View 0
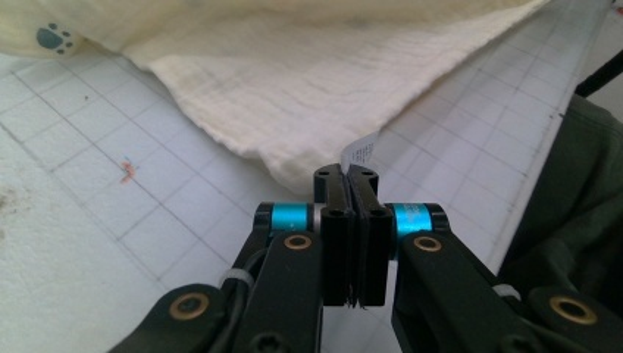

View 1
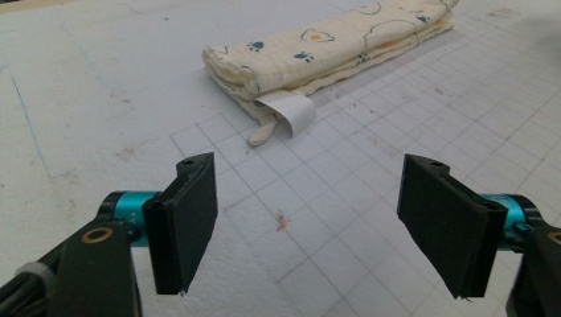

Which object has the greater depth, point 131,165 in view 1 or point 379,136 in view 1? point 379,136 in view 1
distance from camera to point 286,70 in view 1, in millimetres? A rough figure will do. 206
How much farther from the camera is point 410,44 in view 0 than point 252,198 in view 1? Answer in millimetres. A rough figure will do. 32
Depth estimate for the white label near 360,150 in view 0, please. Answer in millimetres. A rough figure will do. 129
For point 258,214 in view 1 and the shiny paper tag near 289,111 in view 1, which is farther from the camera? shiny paper tag near 289,111 in view 1
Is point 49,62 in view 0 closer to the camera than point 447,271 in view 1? no
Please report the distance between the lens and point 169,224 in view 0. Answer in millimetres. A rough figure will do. 129
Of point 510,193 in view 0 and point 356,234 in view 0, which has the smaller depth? point 356,234 in view 0
